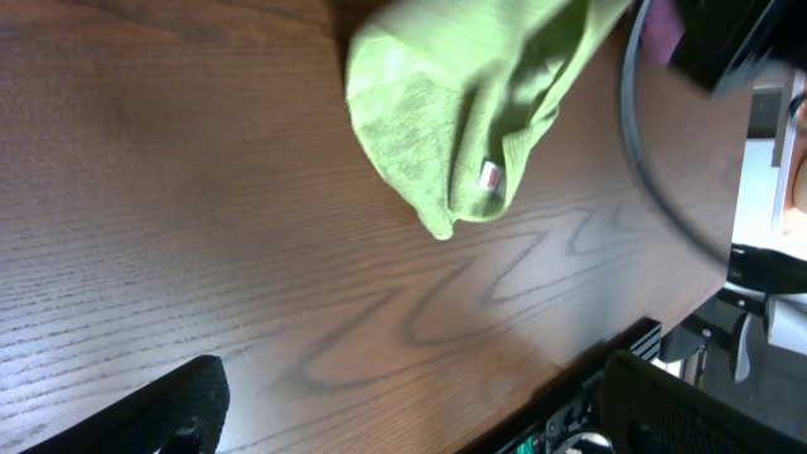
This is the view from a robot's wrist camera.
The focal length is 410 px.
After going 0.1 m forward, am I still short of the cloth near column 467, row 64?
yes
With depth held fixed, what translation aligns the gripper with the cloth near column 467, row 64? No need to be exact.
right: 0.04 m, up: 0.05 m
Which way to the small white tag near column 492, row 177 from the tool tip, left or right?
right
how far away is the small white tag near column 492, row 177 from the camera in this shot
No need to be exact.
0.32 m
